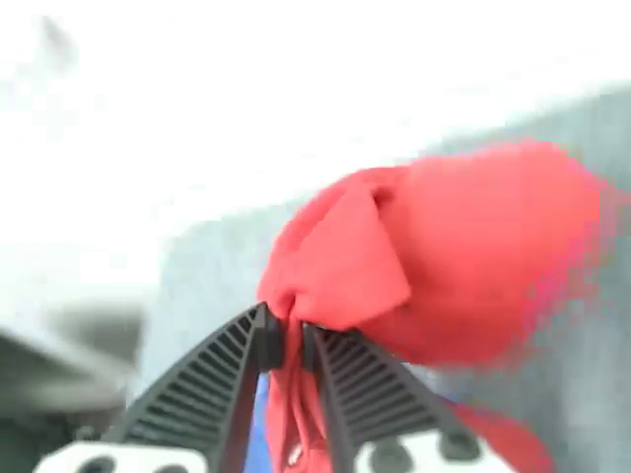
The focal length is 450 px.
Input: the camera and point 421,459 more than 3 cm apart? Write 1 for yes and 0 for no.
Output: 1
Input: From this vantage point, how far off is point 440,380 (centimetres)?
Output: About 31.7 cm.
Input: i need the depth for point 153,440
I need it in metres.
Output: 0.079 m, roughly.
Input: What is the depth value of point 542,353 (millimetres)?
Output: 304 mm or so.
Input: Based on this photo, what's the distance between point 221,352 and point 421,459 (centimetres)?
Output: Looks like 5.3 cm.
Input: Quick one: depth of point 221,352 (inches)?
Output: The depth is 4.2 in.
